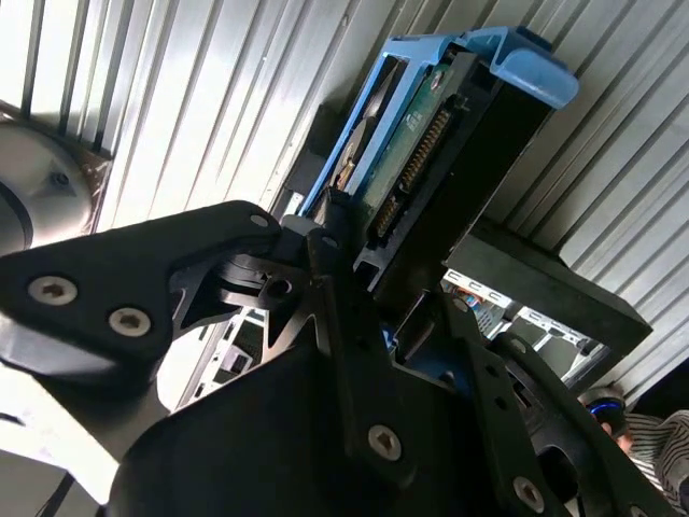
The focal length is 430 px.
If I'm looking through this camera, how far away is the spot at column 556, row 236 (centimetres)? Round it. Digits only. 54
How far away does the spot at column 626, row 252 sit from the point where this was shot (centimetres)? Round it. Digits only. 55
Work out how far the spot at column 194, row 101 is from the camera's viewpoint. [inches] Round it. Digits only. 18
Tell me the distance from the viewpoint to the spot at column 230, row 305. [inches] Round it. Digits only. 4
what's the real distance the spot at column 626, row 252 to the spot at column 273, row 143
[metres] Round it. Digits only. 0.46
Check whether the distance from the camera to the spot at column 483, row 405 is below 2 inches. Nope.
